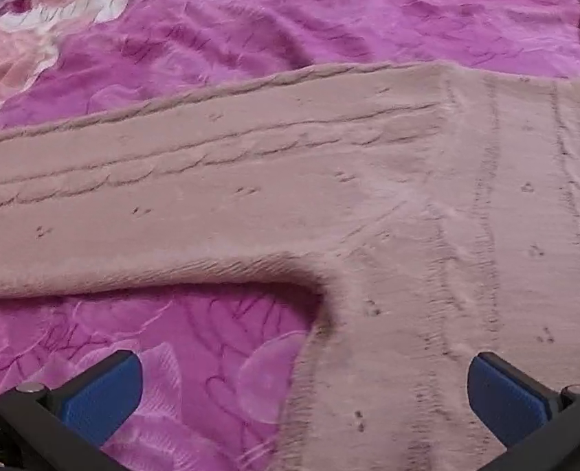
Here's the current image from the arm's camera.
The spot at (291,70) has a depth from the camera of 0.33 m.
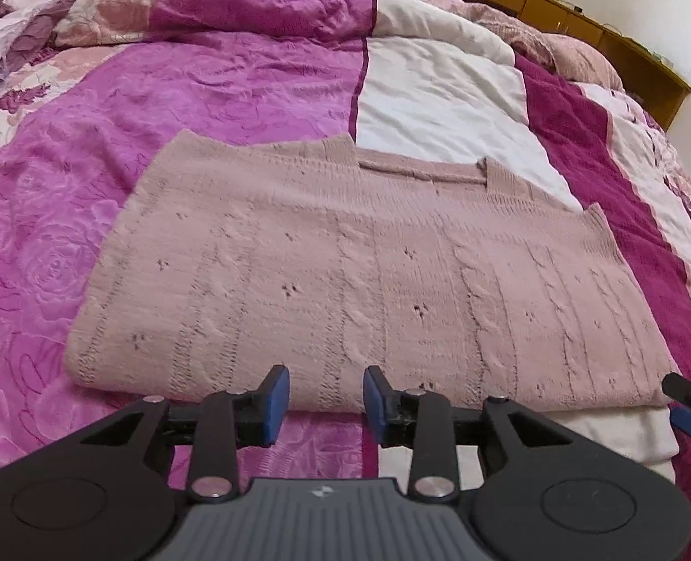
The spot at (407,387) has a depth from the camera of 0.19 m.
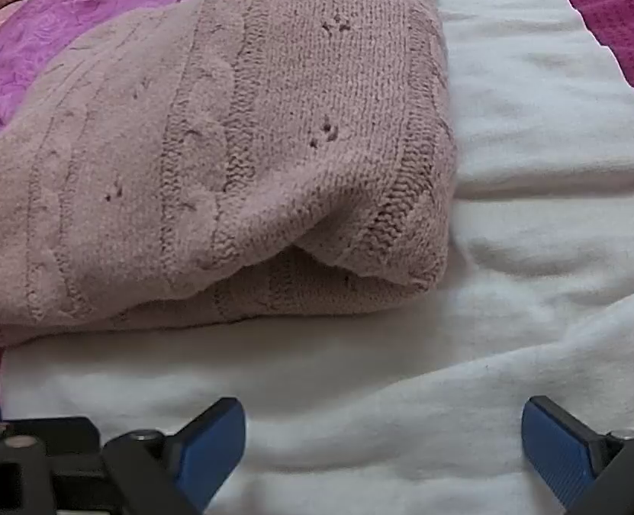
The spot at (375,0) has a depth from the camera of 0.19 m.
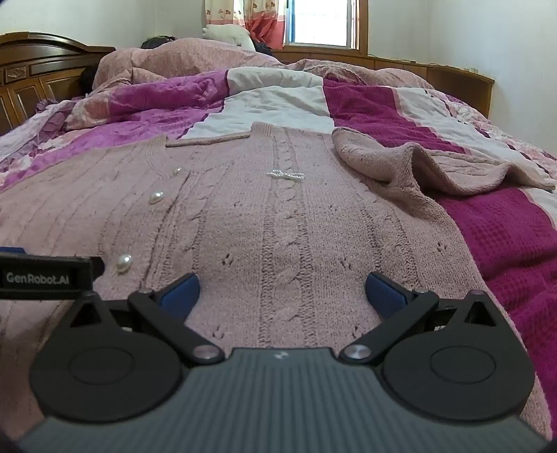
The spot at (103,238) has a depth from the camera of 0.16 m.
